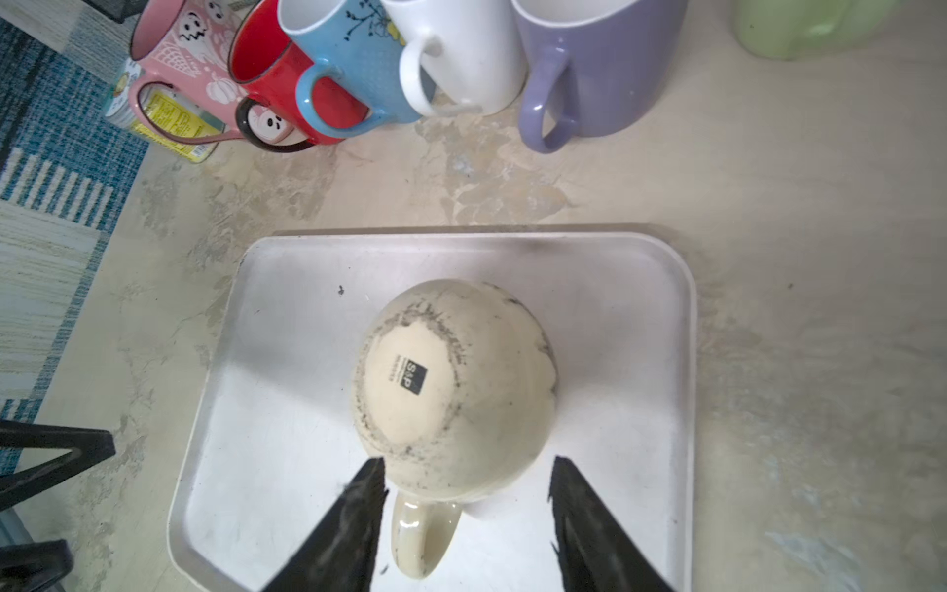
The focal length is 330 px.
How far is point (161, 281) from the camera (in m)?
0.407
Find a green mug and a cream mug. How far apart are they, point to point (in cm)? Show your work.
Green mug: at (784, 29), depth ≈ 17.6 cm
Cream mug: at (455, 373), depth ≈ 12.7 cm
Offset across the image ≈ 23.5 cm
Depth offset = 17.6 - 12.7 = 4.9 cm
Total distance = √(offset across the image² + depth offset²) = √(23.5² + 4.9²) = 24.0 cm
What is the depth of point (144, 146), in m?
0.569
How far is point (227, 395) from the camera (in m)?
0.309
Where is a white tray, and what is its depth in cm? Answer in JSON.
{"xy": [606, 290], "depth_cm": 19.8}
